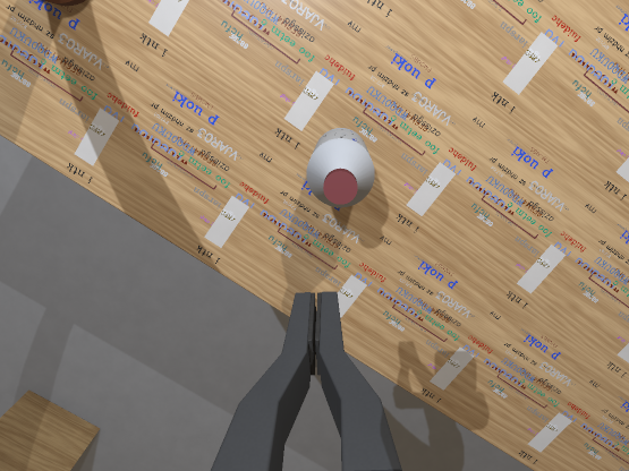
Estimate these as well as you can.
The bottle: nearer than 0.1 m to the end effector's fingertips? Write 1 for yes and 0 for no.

0

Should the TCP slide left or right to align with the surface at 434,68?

right

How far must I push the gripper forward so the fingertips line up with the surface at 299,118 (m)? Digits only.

0.416

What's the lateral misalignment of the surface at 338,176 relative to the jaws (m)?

0.009 to the right

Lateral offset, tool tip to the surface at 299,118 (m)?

0.038 to the left

